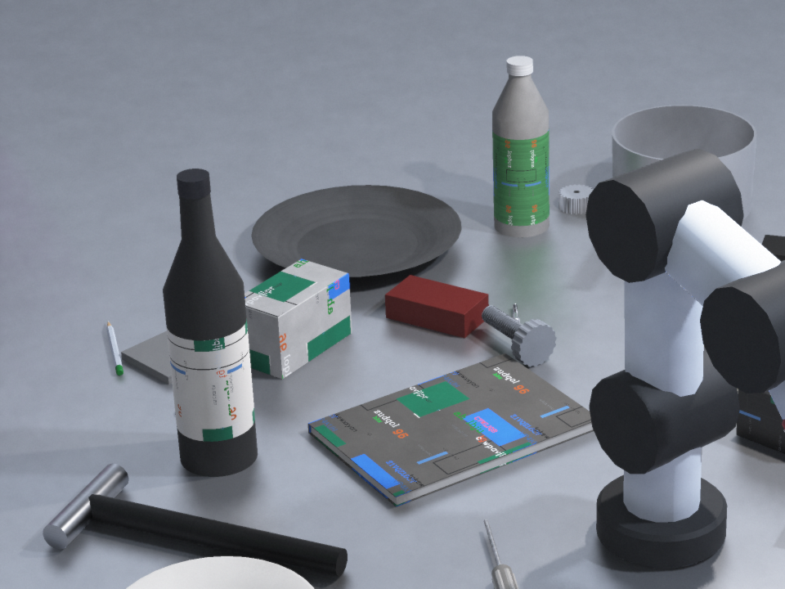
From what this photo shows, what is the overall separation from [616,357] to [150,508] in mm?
545

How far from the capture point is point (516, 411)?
202.9 cm

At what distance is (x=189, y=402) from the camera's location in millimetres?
1935

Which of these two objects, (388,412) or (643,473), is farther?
(388,412)

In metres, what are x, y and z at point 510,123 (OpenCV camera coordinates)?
(0.135, -0.195, 2.338)

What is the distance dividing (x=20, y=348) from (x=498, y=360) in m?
0.52

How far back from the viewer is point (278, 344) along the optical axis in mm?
2110

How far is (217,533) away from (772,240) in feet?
2.52

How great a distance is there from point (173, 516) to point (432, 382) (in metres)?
0.35

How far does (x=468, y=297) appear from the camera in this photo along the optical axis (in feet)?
7.25

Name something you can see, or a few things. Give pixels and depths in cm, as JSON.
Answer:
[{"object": "hammer", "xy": [183, 528], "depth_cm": 185.6}, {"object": "block", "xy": [436, 306], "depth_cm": 219.6}]

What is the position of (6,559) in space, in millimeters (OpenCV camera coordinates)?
(-351, 241, 1858)

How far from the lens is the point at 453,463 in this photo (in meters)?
1.95

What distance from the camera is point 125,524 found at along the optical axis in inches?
74.06

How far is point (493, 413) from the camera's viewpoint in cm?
202.8

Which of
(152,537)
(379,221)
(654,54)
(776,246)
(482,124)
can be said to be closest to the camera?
(152,537)

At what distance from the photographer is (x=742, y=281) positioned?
1.60 metres

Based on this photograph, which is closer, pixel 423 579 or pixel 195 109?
pixel 423 579
